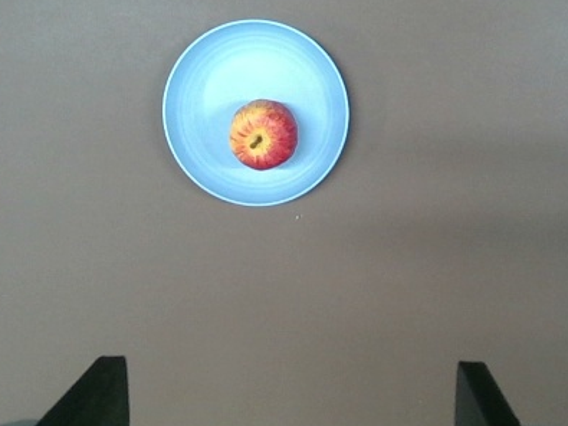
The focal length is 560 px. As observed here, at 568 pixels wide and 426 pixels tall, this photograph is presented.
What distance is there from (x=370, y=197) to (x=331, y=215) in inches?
1.92

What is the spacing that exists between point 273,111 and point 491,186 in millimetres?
263

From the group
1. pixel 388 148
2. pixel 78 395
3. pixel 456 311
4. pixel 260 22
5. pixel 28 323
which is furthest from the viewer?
pixel 28 323

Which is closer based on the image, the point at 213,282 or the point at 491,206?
the point at 491,206

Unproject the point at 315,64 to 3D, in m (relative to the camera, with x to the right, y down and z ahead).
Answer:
(0.034, -0.159, 0.587)

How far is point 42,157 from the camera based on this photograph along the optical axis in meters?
0.65

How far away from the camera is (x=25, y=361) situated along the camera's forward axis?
2.350 ft

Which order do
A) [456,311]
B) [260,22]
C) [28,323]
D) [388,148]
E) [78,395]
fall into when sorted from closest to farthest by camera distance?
1. [78,395]
2. [260,22]
3. [388,148]
4. [456,311]
5. [28,323]

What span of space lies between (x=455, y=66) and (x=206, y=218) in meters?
0.33

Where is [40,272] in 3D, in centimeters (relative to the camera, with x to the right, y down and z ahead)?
(-28.6, 7.0, 68.6)

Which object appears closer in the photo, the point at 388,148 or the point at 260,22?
the point at 260,22

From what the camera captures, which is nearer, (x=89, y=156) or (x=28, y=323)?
(x=89, y=156)

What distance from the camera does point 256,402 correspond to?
707 millimetres

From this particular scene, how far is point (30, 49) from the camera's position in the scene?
623 millimetres

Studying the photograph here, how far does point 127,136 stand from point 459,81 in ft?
1.23

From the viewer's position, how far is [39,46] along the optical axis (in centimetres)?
62.1

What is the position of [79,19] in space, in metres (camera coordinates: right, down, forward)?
(-0.221, -0.210, 0.611)

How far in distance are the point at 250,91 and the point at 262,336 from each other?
291mm

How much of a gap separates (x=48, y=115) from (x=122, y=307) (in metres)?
0.24

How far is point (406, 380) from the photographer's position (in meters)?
0.69

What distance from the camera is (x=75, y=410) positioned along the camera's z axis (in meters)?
0.13

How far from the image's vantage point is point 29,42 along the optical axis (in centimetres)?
62.1

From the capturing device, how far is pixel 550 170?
61.0 cm
